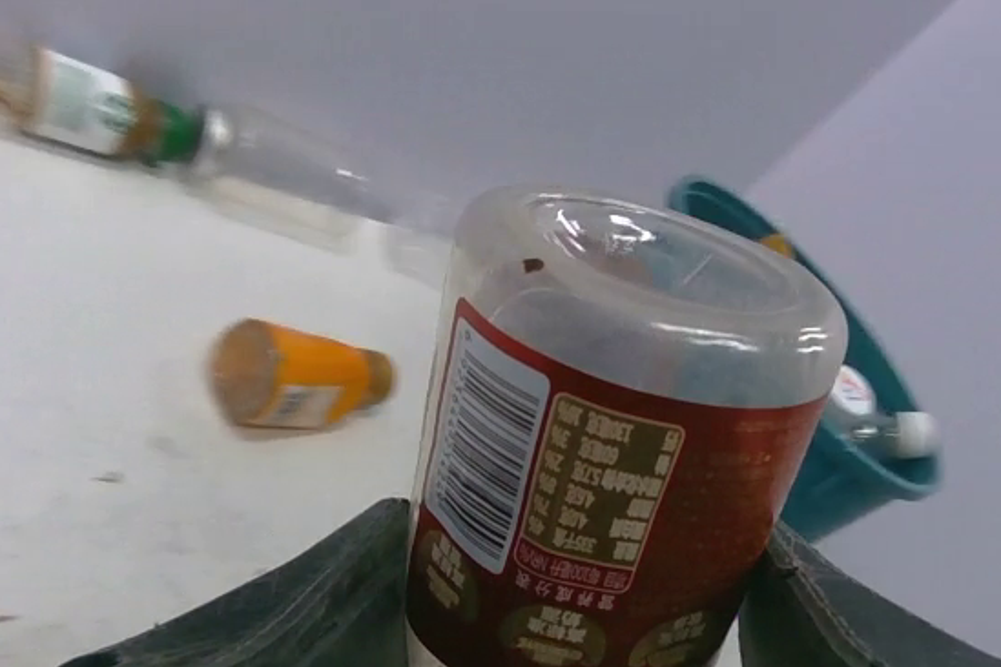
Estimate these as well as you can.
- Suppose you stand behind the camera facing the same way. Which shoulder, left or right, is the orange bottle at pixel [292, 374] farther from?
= right
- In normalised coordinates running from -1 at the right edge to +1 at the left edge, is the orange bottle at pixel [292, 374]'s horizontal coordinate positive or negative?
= positive
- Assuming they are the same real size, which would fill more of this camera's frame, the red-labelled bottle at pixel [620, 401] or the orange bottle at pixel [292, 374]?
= the red-labelled bottle
